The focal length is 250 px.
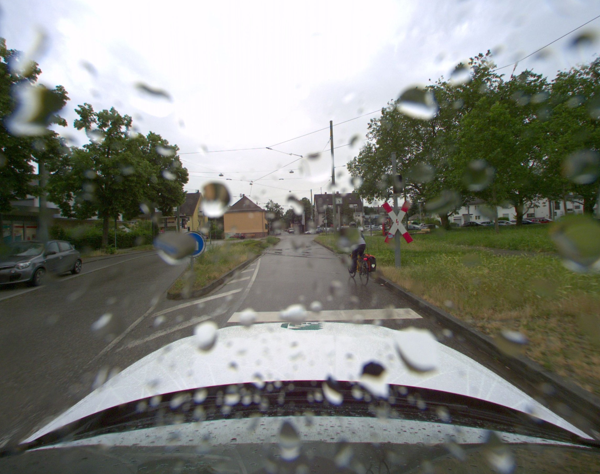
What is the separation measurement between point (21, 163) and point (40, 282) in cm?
770

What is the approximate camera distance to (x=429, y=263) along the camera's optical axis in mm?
5767

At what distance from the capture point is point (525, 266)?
606cm

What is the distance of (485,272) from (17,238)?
28.5m

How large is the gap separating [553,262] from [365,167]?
4.89 meters

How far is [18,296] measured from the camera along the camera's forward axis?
7.53 metres

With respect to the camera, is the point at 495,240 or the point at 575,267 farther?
the point at 495,240

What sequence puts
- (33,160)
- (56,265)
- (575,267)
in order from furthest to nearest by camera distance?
(33,160) → (56,265) → (575,267)

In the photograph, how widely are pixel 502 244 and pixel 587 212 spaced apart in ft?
17.5

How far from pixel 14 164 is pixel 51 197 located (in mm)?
5235

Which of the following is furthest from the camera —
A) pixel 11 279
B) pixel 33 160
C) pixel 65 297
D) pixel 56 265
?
pixel 33 160

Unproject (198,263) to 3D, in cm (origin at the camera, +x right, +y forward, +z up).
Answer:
(-438, 1096, -111)

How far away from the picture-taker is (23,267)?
27.4ft

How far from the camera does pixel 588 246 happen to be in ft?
25.6

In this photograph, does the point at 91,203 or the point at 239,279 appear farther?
the point at 91,203

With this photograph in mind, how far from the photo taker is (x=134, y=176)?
64.0ft

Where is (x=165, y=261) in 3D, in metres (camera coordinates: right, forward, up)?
(-3.35, 6.34, -0.60)

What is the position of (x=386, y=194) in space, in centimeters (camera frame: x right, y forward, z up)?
(1200, 3517, 591)

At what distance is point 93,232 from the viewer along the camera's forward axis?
82.7 ft

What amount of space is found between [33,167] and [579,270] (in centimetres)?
2196

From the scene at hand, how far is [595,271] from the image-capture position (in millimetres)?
4941

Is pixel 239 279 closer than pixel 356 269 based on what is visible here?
No

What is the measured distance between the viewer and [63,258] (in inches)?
398
